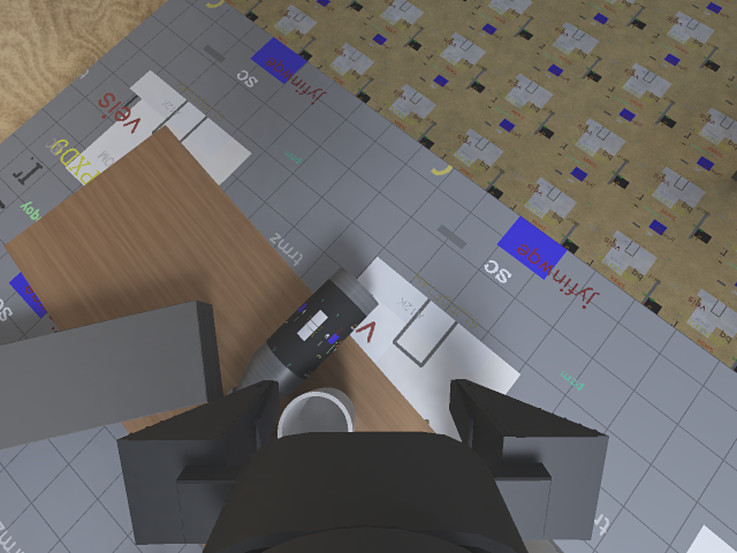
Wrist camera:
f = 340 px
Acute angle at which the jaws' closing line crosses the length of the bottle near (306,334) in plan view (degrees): 45°
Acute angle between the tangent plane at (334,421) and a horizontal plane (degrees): 0°
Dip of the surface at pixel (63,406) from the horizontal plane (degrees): 0°
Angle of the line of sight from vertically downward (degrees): 13°
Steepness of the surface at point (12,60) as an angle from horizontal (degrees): 90°
